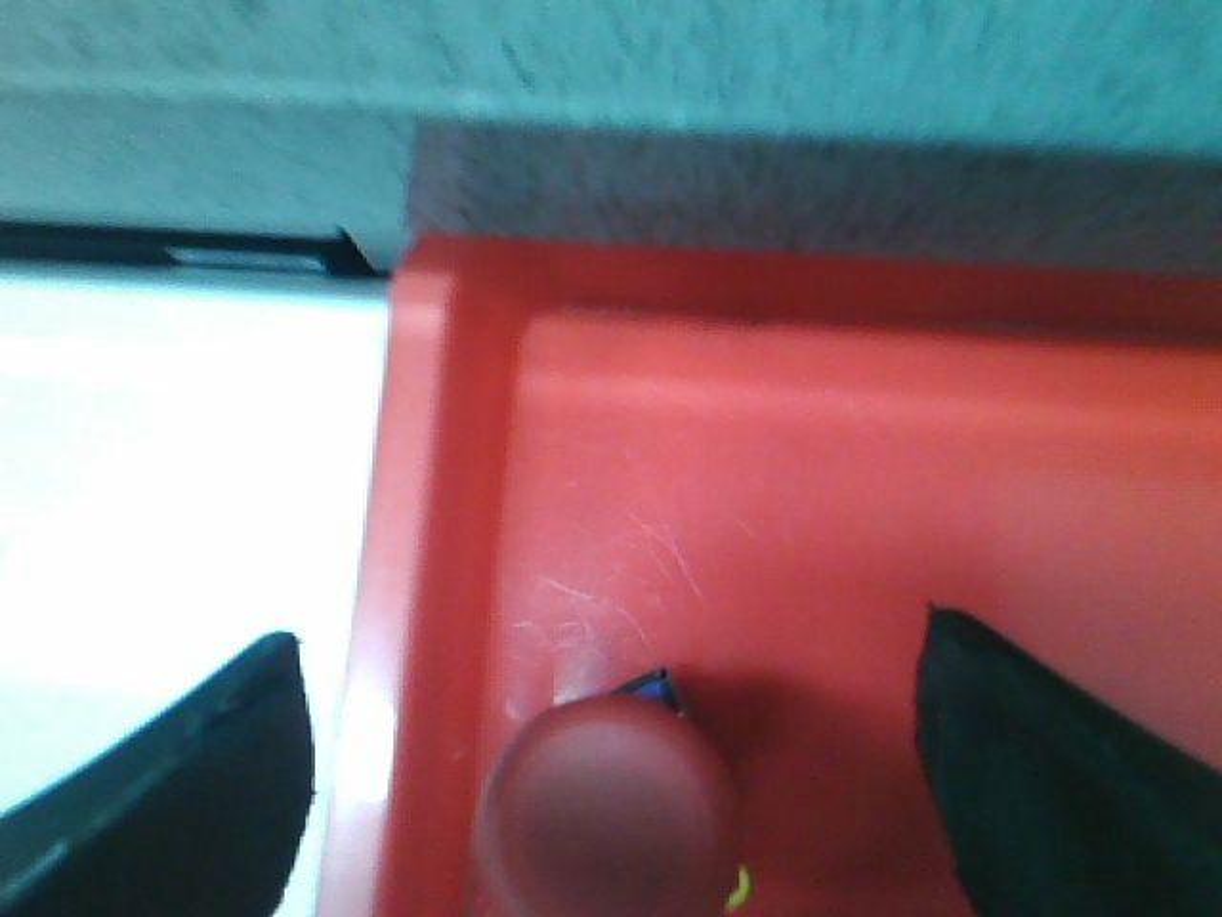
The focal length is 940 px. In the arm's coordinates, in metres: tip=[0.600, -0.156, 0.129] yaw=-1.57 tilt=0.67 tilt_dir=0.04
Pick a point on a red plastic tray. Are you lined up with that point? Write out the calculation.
Red plastic tray: at (715, 467)
Where the gripper would land if lowered straight down: (632, 700)
Error right in the image ≈ 0.019 m
Error up in the image ≈ 0.055 m
Image right, in the arm's axes = (cos(yaw), sin(yaw)) = (cos(-1.57), sin(-1.57)) = (0.001, -1.000)
Image up, in the arm's axes = (-sin(yaw), cos(yaw)) = (1.000, 0.001)
Move = error right × image right + error up × image up = 0.019 × (0.001, -1.000) + 0.055 × (1.000, 0.001) = (0.055, -0.019) m
Goal = tip + move = (0.600, -0.156) + (0.055, -0.019) = (0.655, -0.175) m
Length of the move = √(0.055² + (-0.019)²) = 0.058 m
Lined up (within 0.02 m)? 0.058 ≥ 0.02, so no
